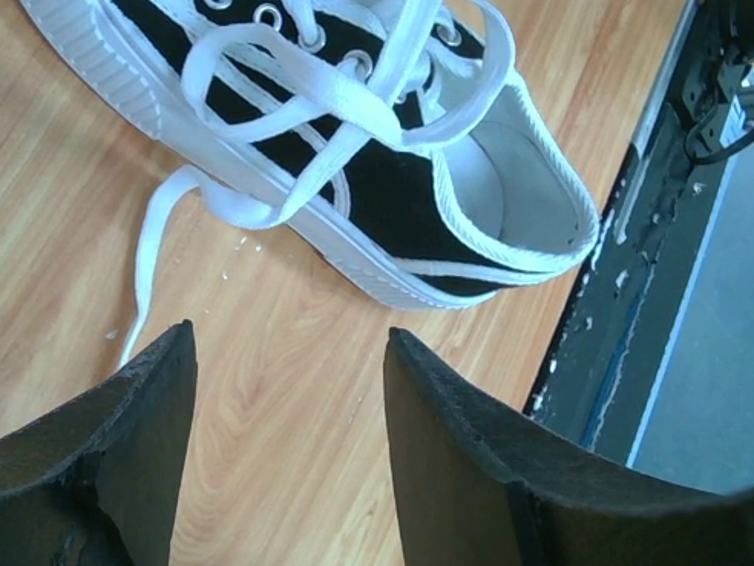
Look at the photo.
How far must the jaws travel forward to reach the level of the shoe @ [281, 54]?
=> 71 mm.
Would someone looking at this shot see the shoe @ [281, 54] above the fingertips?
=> Yes.
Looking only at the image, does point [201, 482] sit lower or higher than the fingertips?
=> Lower.
